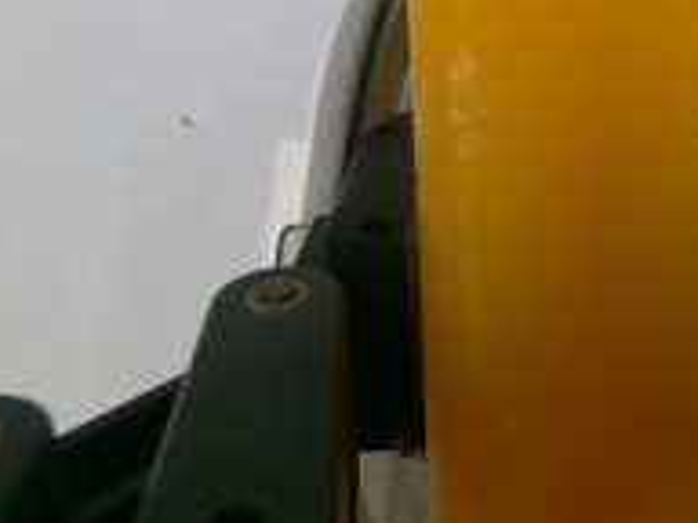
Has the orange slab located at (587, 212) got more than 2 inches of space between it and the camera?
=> Yes
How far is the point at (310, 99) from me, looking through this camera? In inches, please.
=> 6.6
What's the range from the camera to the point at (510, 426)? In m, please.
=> 0.073
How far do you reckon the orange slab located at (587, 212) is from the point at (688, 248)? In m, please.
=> 0.010
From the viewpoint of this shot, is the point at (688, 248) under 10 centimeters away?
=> Yes
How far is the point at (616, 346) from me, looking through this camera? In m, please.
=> 0.070
